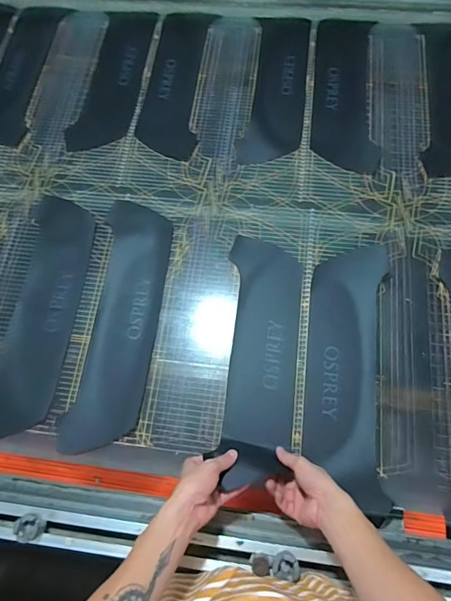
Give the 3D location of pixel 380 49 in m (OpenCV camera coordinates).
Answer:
(0.379, -0.614, 0.975)

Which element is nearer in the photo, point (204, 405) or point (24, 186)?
point (204, 405)

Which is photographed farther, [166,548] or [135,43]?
[135,43]

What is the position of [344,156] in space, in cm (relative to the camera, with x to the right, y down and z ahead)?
(26.2, -31.7, 87.9)

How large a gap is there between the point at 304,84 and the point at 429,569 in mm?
995

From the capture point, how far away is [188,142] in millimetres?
900

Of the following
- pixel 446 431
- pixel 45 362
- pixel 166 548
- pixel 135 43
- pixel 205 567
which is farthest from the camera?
pixel 135 43

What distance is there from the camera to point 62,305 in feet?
2.56

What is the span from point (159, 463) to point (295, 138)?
2.417 ft

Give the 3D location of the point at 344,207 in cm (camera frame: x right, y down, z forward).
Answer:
(25.0, -19.6, 83.8)

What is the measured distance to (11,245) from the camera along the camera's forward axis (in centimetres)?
83.3

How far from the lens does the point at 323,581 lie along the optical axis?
1.851 feet

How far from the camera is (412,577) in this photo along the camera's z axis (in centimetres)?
43.5

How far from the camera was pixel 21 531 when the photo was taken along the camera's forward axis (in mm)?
612

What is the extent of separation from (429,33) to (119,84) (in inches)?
30.79

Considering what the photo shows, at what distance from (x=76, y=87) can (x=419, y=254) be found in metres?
0.88

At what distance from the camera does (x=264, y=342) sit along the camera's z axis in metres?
0.74

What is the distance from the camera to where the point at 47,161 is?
35.52 inches

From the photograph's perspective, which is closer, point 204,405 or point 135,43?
point 204,405

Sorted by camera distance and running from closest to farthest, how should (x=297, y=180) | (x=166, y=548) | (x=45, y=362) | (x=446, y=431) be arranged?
(x=166, y=548) → (x=446, y=431) → (x=45, y=362) → (x=297, y=180)

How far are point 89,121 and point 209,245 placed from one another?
0.44m

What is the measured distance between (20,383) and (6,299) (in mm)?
181

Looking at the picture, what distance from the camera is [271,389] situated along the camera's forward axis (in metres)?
0.71
